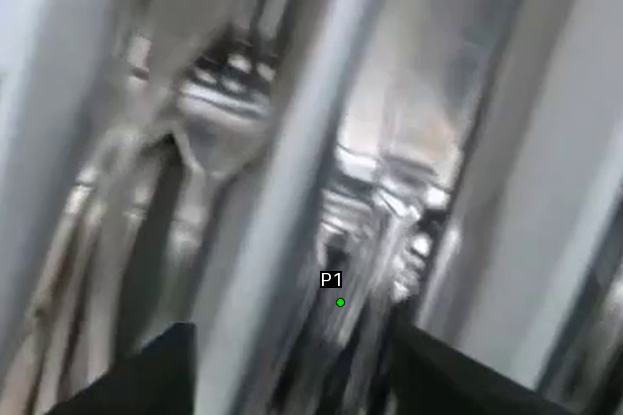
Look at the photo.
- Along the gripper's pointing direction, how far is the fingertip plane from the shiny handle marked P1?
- 2.2 centimeters
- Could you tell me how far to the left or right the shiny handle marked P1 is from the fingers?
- 1.3 centimeters right
